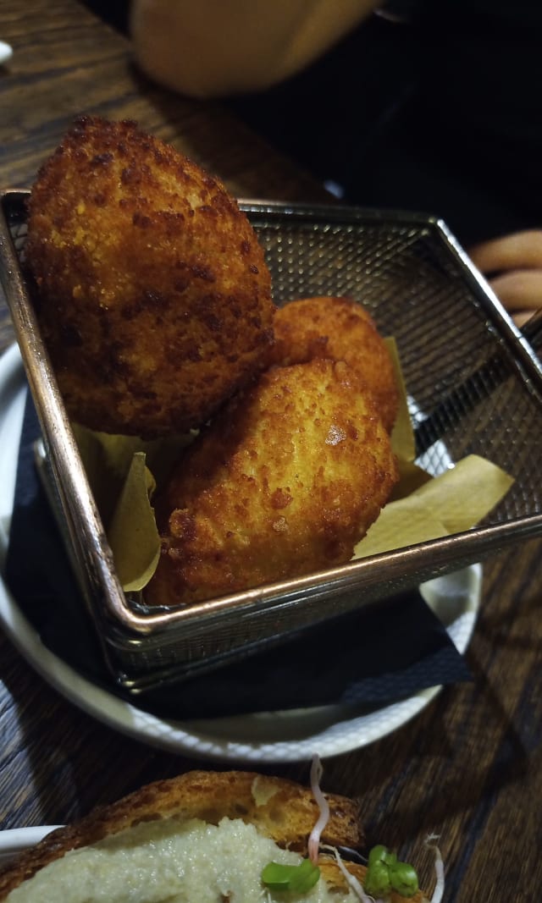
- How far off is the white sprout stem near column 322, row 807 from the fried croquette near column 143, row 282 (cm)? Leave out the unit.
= 12.4
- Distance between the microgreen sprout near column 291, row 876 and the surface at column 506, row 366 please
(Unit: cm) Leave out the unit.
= 15.4
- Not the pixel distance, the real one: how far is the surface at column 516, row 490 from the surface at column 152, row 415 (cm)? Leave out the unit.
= 12.1
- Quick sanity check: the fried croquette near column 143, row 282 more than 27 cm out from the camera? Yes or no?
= No
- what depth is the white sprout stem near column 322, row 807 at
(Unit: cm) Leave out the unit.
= 19.8
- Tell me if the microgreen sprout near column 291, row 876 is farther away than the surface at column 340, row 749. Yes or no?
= No
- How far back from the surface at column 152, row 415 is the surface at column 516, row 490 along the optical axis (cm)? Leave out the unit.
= 6.5
